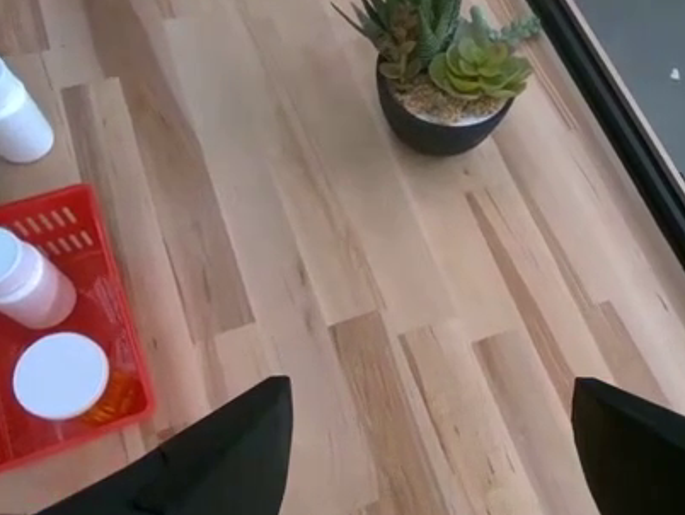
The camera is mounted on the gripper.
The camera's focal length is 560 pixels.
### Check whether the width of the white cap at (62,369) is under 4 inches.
yep

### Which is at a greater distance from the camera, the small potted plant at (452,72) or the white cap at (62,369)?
small potted plant

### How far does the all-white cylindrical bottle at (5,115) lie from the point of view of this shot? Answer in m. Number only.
0.361

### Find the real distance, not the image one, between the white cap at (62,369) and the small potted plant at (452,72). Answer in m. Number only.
0.298

